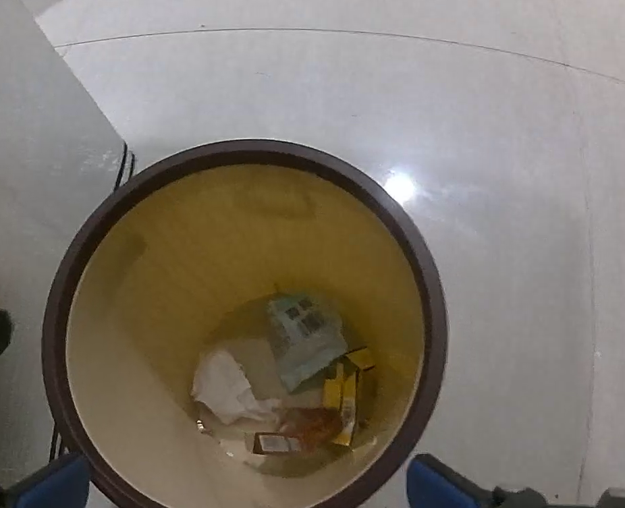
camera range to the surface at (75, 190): 51.8 centimeters.
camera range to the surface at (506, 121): 63.6 centimeters.
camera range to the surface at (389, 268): 33.3 centimeters.
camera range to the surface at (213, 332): 55.8 centimeters.
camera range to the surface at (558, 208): 58.6 centimeters.
